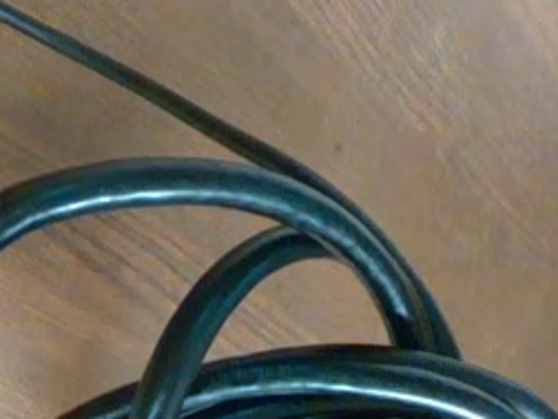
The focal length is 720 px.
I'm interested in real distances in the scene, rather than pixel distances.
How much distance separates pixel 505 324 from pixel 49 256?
1.145 feet

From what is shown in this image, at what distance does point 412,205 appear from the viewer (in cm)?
44.8

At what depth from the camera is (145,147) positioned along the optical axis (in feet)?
1.052

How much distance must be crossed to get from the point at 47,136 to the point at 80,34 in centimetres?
4.5

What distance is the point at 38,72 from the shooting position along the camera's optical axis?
284mm

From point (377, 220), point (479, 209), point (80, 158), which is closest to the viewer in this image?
point (80, 158)

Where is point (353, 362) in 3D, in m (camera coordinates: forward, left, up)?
(0.099, -0.010, -0.021)

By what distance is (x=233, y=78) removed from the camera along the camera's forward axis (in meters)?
0.350

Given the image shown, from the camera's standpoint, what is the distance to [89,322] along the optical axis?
1.023 ft

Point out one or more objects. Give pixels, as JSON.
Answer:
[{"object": "coiled cables", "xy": [370, 402]}]

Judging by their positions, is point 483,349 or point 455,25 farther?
point 483,349

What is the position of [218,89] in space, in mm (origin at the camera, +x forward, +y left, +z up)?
(344, 30, 56)

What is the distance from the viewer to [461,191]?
47.7 centimetres

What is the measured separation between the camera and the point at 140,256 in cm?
32.5

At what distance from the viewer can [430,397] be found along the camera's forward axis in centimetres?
9.9

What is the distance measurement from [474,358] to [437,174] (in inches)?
5.40

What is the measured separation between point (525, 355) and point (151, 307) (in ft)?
1.074

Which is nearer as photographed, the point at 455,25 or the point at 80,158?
the point at 80,158
